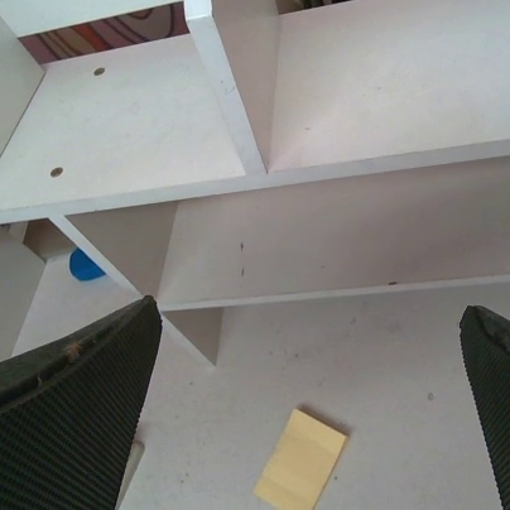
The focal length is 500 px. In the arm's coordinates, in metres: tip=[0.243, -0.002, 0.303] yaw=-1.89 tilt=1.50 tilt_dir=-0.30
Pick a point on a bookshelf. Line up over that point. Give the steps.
Bookshelf: at (461, 133)
Spot straight below the gripper: (399, 495)
Gap right in the image ≈ 0.062 m
Gap up in the image ≈ 0.118 m
Image right, in the arm's axes = (cos(yaw), sin(yaw)) = (cos(-1.89), sin(-1.89)) = (-0.314, -0.949)
Image up, in the arm's axes = (-sin(yaw), cos(yaw)) = (0.949, -0.314)
Move = gap right × image right + gap up × image up = 0.062 × (-0.314, -0.949) + 0.118 × (0.949, -0.314) = (0.093, -0.096) m
Target = tip + move = (0.243, -0.002) + (0.093, -0.096) = (0.336, -0.098) m
Distance to move = √(0.093² + (-0.096)²) = 0.134 m
Lined up before the move (within 0.02 m)? 0.134 ≥ 0.02, so no
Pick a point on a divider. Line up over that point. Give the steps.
Divider: at (231, 10)
Spot straight below the gripper: (399, 495)
Gap right in the image ≈ -0.031 m
Gap up in the image ≈ 0.138 m
Image right, in the arm's axes = (cos(yaw), sin(yaw)) = (cos(-1.89), sin(-1.89)) = (-0.314, -0.949)
Image up, in the arm's axes = (-sin(yaw), cos(yaw)) = (0.949, -0.314)
Move = gap right × image right + gap up × image up = -0.031 × (-0.314, -0.949) + 0.138 × (0.949, -0.314) = (0.141, -0.014) m
Target = tip + move = (0.243, -0.002) + (0.141, -0.014) = (0.384, -0.016) m
Distance to move = √(0.141² + (-0.014)²) = 0.142 m
Lined up before the move (within 0.02 m)? 0.142 ≥ 0.02, so no
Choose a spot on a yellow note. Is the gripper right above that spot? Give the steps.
Yellow note: at (298, 470)
Spot straight below the gripper: (399, 495)
Gap right in the image ≈ -0.081 m
Gap up in the image ≈ 0.021 m
Image right, in the arm's axes = (cos(yaw), sin(yaw)) = (cos(-1.89), sin(-1.89)) = (-0.314, -0.949)
Image up, in the arm's axes = (-sin(yaw), cos(yaw)) = (0.949, -0.314)
Move = gap right × image right + gap up × image up = -0.081 × (-0.314, -0.949) + 0.021 × (0.949, -0.314) = (0.045, 0.070) m
Target = tip + move = (0.243, -0.002) + (0.045, 0.070) = (0.288, 0.068) m
Distance to move = √(0.045² + 0.070²) = 0.083 m
Lined up (within 0.02 m)? 0.083 ≥ 0.02, so no
